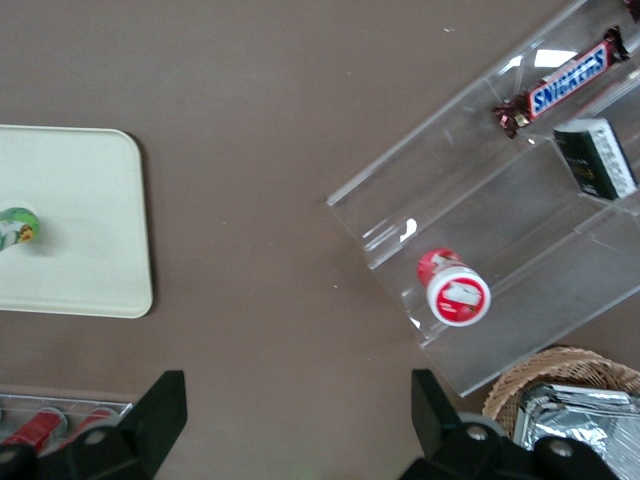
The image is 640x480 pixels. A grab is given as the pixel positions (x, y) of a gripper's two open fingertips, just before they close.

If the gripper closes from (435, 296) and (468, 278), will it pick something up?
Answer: No

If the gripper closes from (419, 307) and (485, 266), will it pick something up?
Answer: Yes

